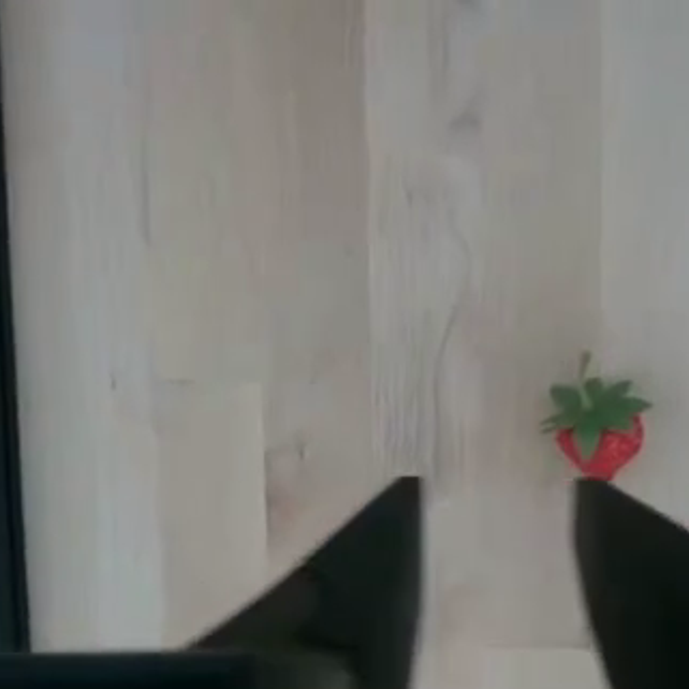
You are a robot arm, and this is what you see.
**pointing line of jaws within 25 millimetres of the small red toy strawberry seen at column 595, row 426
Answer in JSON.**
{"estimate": false}

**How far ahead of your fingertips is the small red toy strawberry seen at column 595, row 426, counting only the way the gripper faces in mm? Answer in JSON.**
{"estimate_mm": 140}

